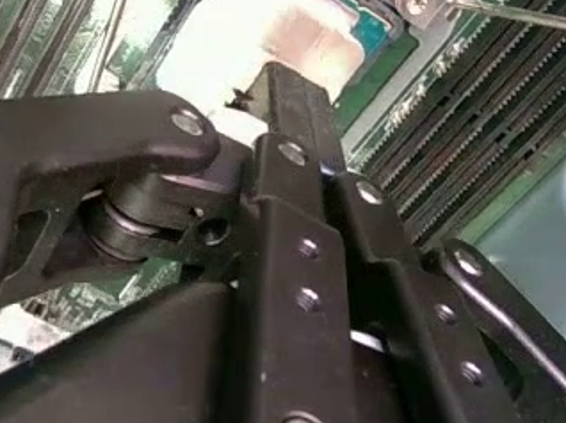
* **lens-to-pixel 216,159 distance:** 11.7 centimeters
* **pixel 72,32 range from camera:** 17.7 centimeters
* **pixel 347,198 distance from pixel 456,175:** 9.2 centimeters
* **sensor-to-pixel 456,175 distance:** 20.7 centimeters
